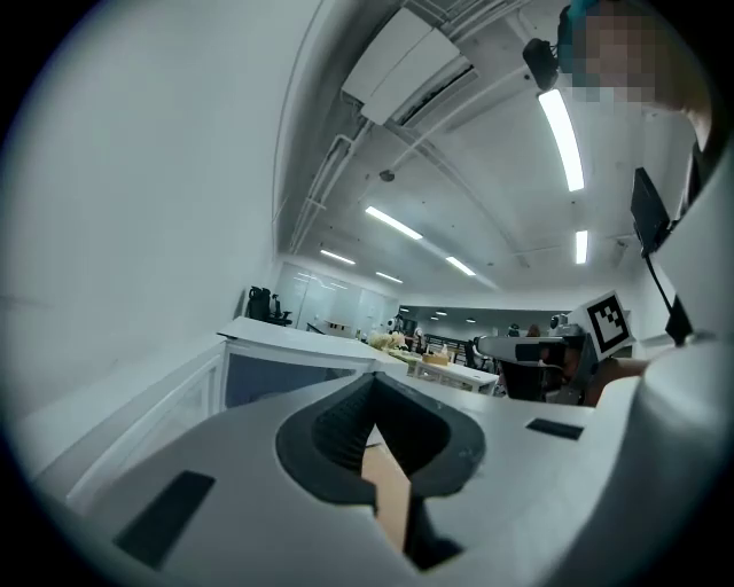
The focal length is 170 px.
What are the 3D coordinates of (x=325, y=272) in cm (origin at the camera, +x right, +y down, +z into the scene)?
(-146.1, -64.2, 559.1)

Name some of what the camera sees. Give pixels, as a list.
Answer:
- microwave (299, 368)

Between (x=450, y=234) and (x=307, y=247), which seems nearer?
(x=450, y=234)

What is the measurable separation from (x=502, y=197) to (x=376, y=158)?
2.209 m

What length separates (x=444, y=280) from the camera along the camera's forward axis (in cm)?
580.0

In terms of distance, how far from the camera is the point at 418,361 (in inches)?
74.72

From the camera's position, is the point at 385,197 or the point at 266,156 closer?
the point at 266,156

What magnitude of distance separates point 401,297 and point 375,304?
0.914 m

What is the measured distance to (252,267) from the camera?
2077 mm

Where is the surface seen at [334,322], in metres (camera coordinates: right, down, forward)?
(-1.120, 0.998, 5.412)

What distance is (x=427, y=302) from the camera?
18.417ft

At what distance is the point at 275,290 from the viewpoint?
5.237 m

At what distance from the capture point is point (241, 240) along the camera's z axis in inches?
47.56

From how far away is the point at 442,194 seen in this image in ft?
9.327

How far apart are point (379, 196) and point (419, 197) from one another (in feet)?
2.765

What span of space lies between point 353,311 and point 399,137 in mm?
4696

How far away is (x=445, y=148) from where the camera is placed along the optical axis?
5.934ft

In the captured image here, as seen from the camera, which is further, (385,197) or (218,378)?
(385,197)
